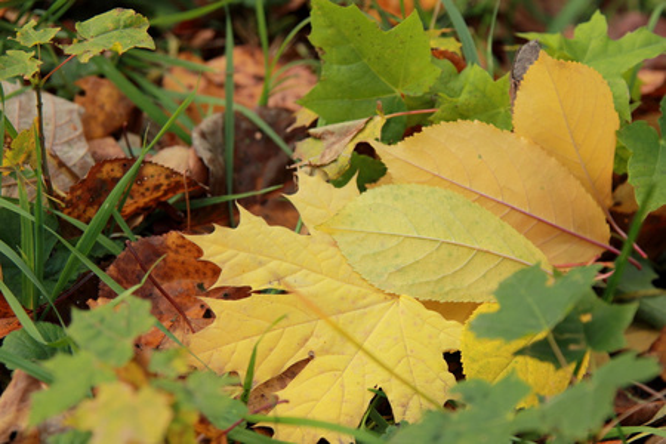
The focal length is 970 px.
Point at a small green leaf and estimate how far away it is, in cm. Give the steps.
Pixel: (533, 302)
Opposite edges: (472, 330), (597, 270)
Span in pixels = √((597 - 472)² + (330 - 270)²) = 139 px
Real span ≈ 3.9 cm
Distance from the camera = focal length · real span / span in pixels = 970 · 3.9 / 139 = 27.2 cm
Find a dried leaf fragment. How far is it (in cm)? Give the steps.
Pixel: (139, 194)
Opposite edges: (65, 197), (199, 184)
Span in pixels = √((199 - 65)² + (197 - 184)²) = 135 px
Real span ≈ 5.2 cm
Distance from the camera = focal length · real span / span in pixels = 970 · 5.2 / 135 = 37.4 cm
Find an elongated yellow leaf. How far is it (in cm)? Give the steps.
Pixel: (505, 184)
Opposite edges: (372, 142), (609, 234)
Span in pixels = √((609 - 372)² + (234 - 142)²) = 254 px
Real span ≈ 9.4 cm
Distance from the camera = focal length · real span / span in pixels = 970 · 9.4 / 254 = 35.9 cm
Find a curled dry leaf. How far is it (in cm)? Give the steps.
Pixel: (172, 281)
Opposite edges: (119, 255), (239, 298)
Span in pixels = √((239 - 119)² + (298 - 255)²) = 127 px
Real span ≈ 4.8 cm
Distance from the camera = focal length · real span / span in pixels = 970 · 4.8 / 127 = 36.7 cm
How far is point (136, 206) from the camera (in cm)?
38.8
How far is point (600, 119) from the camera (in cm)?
36.2
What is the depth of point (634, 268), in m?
0.394
